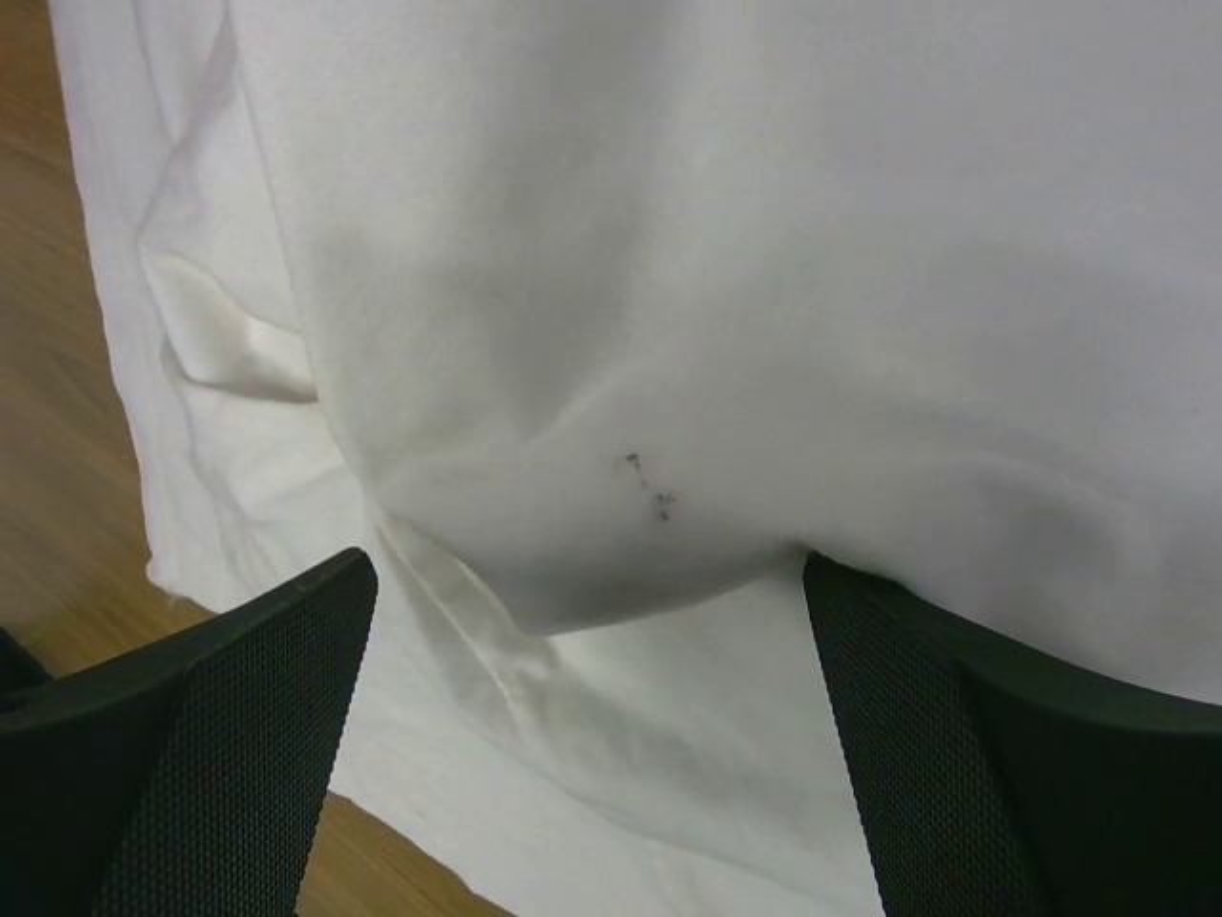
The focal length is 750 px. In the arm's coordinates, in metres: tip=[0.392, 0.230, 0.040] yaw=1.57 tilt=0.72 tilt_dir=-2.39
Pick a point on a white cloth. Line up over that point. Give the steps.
White cloth: at (583, 306)
Going straight down, the gripper lands at: (620, 535)
Gap right in the picture ≈ -0.012 m
Gap up in the picture ≈ 0.046 m
Picture right, in the arm's axes = (cos(yaw), sin(yaw)) = (cos(1.57), sin(1.57)) = (0.001, 1.000)
Picture up, in the arm's axes = (-sin(yaw), cos(yaw)) = (-1.000, 0.001)
Move = gap right × picture right + gap up × picture up = -0.012 × (0.001, 1.000) + 0.046 × (-1.000, 0.001) = (-0.046, -0.012) m
Target = tip + move = (0.392, 0.230) + (-0.046, -0.012) = (0.346, 0.218) m
Distance to move = √((-0.046)² + (-0.012)²) = 0.048 m
Lined up before the move (within 0.02 m)? 0.048 ≥ 0.02, so no
